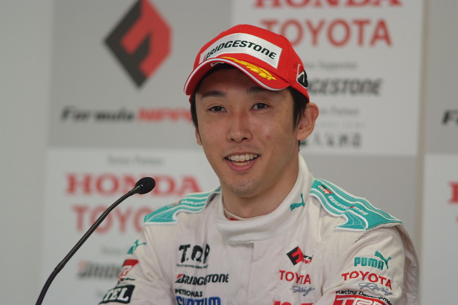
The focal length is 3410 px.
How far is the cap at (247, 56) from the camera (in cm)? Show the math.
Endpoints: (185, 82), (308, 84)
Physical span ≈ 17.6 cm
Span in the image = √((308 − 185)² + (84 − 82)²) = 123 px
Depth = focal length × physical span / span in the image = 3410 × 17.6 / 123 = 487.9 cm
